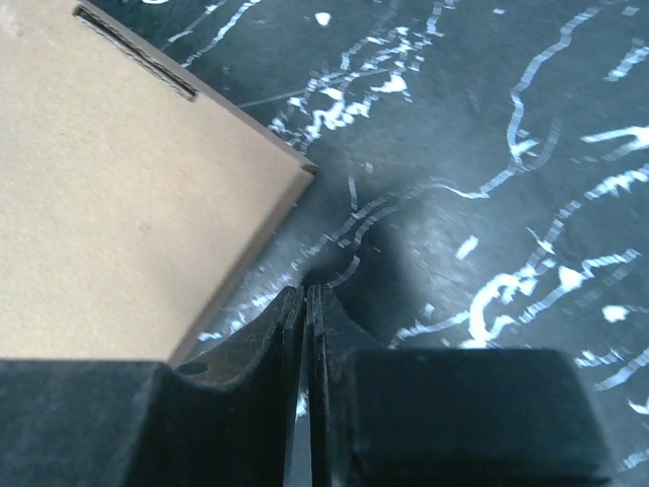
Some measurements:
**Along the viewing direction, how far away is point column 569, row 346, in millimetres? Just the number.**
151

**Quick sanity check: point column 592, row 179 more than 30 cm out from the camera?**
no

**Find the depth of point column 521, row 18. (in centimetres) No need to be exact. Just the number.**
14

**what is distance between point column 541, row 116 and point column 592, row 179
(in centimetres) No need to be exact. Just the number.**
3

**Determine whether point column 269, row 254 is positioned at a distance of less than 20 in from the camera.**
yes

